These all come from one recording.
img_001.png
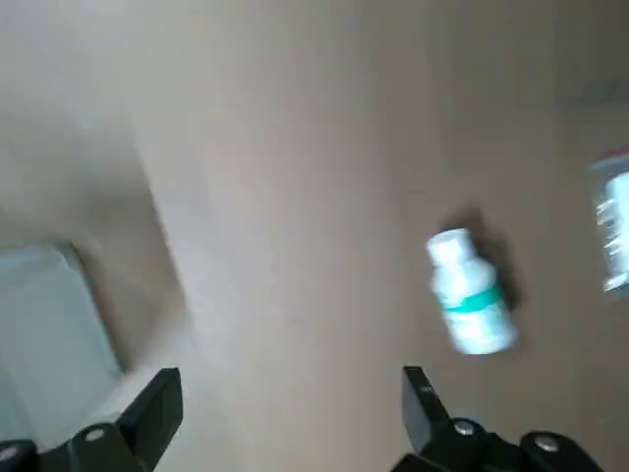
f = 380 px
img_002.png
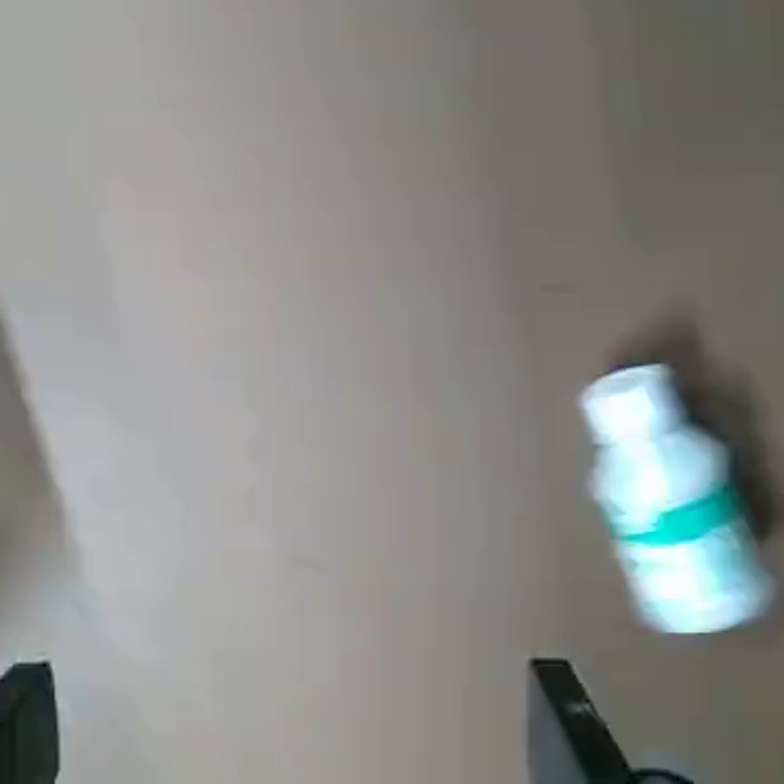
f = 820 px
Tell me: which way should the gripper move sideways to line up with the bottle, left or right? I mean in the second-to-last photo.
right
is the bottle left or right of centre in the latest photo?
right
